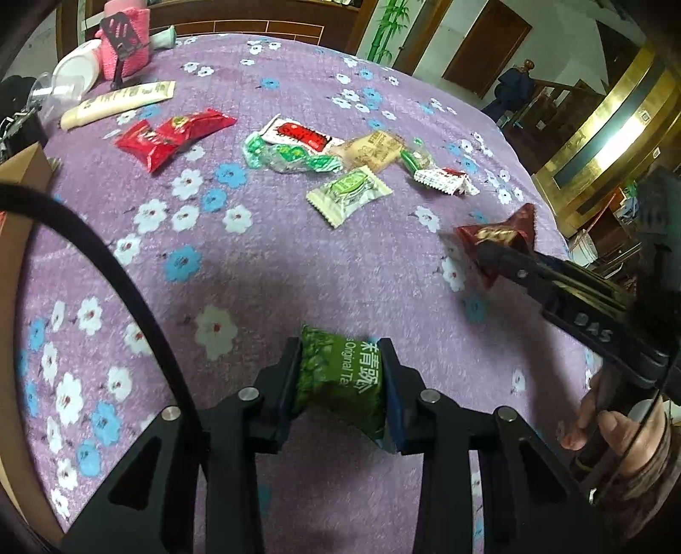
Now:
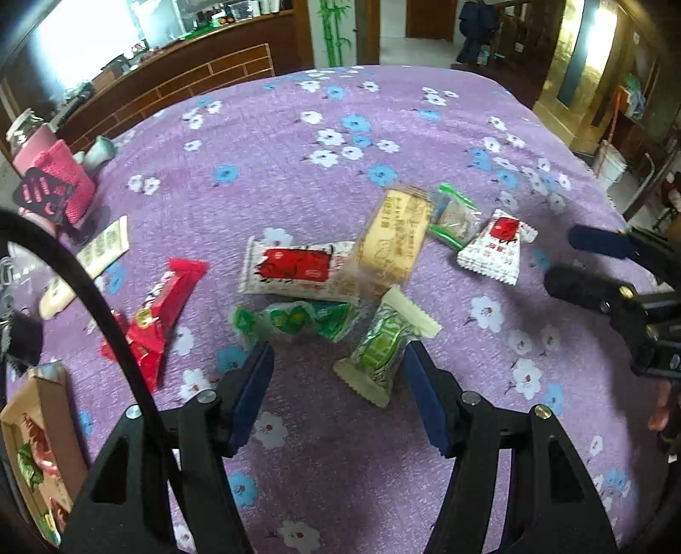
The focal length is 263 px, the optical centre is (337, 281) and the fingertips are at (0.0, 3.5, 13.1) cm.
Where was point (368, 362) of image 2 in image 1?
[336, 188]
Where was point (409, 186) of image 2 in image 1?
[394, 134]
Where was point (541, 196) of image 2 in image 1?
[493, 186]
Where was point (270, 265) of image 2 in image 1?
[285, 129]
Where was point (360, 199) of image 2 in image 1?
[357, 129]
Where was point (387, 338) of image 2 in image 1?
[354, 179]
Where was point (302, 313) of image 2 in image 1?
[301, 151]
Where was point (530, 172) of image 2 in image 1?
[490, 174]
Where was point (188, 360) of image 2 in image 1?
[192, 164]
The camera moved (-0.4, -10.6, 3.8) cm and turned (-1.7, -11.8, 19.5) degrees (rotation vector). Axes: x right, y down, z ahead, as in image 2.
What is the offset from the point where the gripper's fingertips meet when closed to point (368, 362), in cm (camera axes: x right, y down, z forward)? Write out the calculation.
Same point in image 1: (336, 188)
Lens distortion: small
Corrected for the turn = (336, 188) rotated by (1.7, 11.8, -19.5) degrees = (357, 175)
Shift in y = 175 − 362 = -187 px
Pixels from centre = 175 − 281 = -106 px
Depth = (focal length × move down − pixels from centre × move ahead) ÷ shift = (263 × (-10.6) − (-106) × 3.8) ÷ (-187) = (-2787.8 − (-402.8)) ÷ (-187) = -2385 ÷ (-187) = 12.8 cm
Right of the camera ≈ 1.6 cm
Down from the camera ≈ 4.1 cm
From the fingertips = (right, down, depth) − fingertips = (1.6, 4.1, 12.8) − (0.0, 3.5, 13.1) = (1.6, 0.6, -0.3) cm
Between the fingers? yes
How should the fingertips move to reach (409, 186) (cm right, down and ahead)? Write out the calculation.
Same point in image 1: (394, 134)
Lens distortion: too large to triangulate
Estimated depth ≈ 17.9 cm
Right of the camera ≈ 5.3 cm
Down from the camera ≈ -7.0 cm
From the fingertips = (right, down, depth) − fingertips = (5.3, -7.0, 17.9) − (0.0, 3.5, 13.1) = (5.3, -10.5, 4.8) cm
Between the fingers? no
